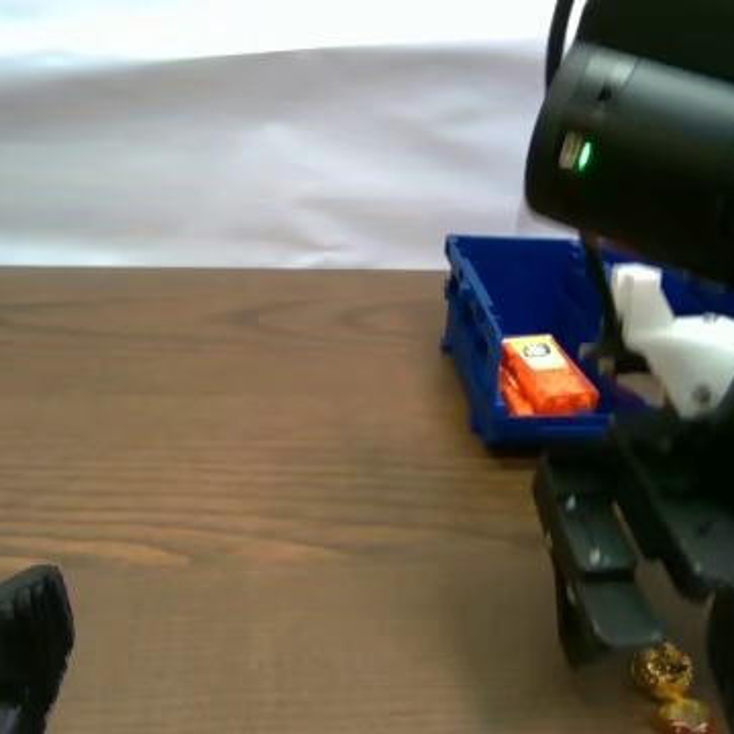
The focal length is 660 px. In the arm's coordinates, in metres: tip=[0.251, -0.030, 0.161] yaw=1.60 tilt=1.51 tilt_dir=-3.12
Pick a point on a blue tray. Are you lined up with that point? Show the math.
Blue tray: at (518, 288)
Where the gripper would land if lowered straight down: below the picture
Gap right in the picture ≈ 0.091 m
Gap up in the picture ≈ 0.403 m
Picture right, in the arm's axes = (cos(yaw), sin(yaw)) = (cos(1.60), sin(1.60)) = (-0.029, 1.000)
Picture up, in the arm's axes = (-sin(yaw), cos(yaw)) = (-1.000, -0.029)
Move = gap right × picture right + gap up × picture up = 0.091 × (-0.029, 1.000) + 0.403 × (-1.000, -0.029) = (-0.406, 0.079) m
New position = tip + move = (0.251, -0.030) + (-0.406, 0.079) = (-0.155, 0.049) m
Distance to move = √((-0.406)² + 0.079²) = 0.414 m
Lined up (within 0.02 m)? 0.414 ≥ 0.02, so no
